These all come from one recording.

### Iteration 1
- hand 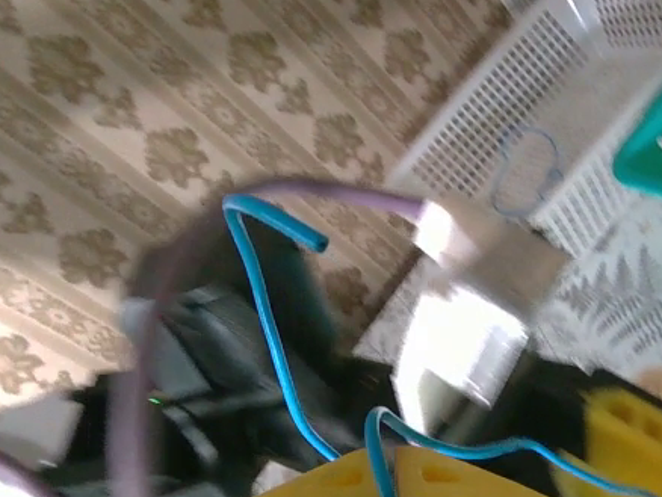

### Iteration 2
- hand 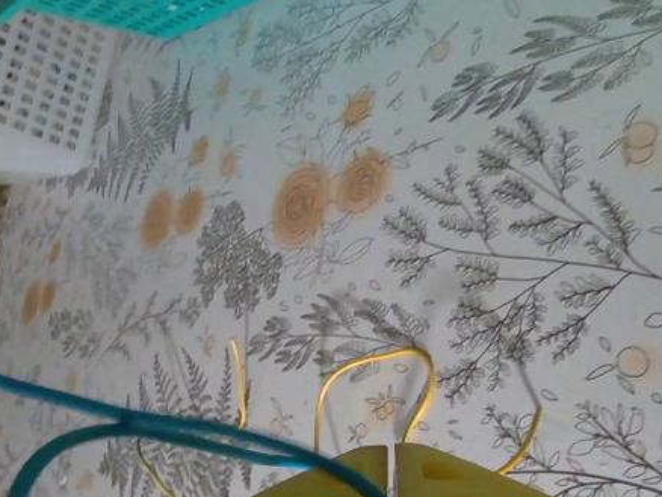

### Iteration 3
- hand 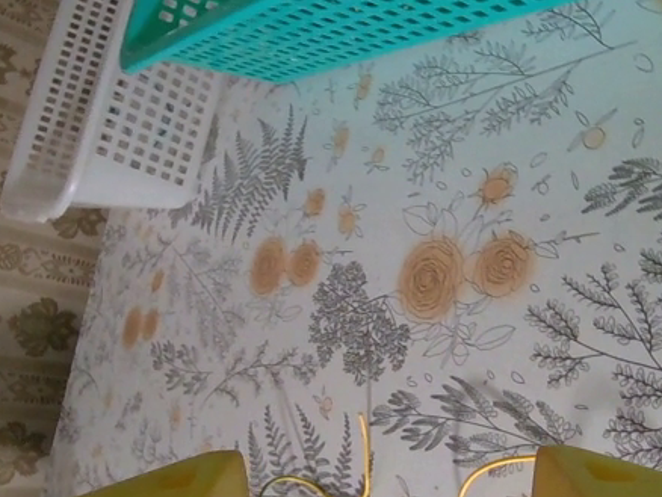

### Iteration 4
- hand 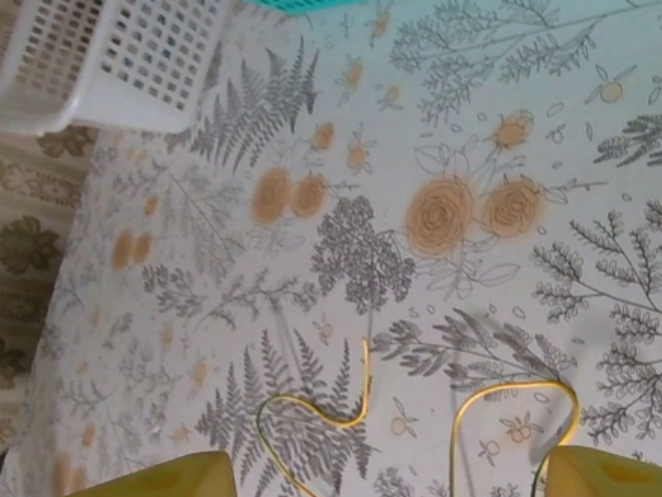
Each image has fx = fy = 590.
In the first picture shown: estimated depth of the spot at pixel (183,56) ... 0.65 metres
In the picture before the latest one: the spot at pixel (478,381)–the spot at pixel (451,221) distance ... 0.08 metres
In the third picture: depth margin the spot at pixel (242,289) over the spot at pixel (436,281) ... 0.14 metres
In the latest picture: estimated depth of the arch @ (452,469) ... 0.24 metres
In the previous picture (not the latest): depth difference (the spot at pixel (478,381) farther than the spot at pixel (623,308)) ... 0.04 metres
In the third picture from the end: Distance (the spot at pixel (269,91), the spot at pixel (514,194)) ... 0.18 metres
